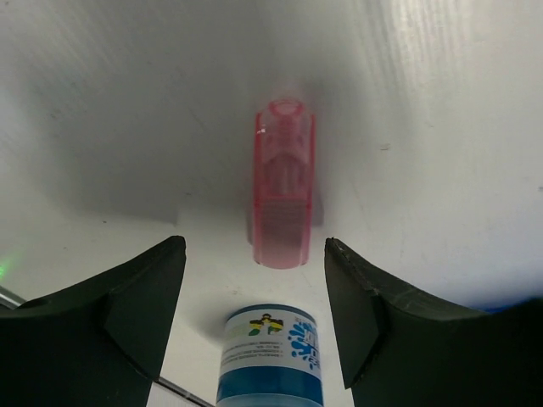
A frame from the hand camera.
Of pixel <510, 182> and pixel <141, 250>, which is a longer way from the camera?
pixel <141, 250>

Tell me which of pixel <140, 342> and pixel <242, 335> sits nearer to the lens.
pixel <140, 342>

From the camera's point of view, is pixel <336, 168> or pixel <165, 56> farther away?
pixel <336, 168>

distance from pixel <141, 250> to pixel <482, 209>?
about 17.0 centimeters

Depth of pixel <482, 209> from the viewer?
about 15.3 centimeters

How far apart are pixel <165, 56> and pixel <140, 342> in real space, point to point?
about 9.1 centimeters

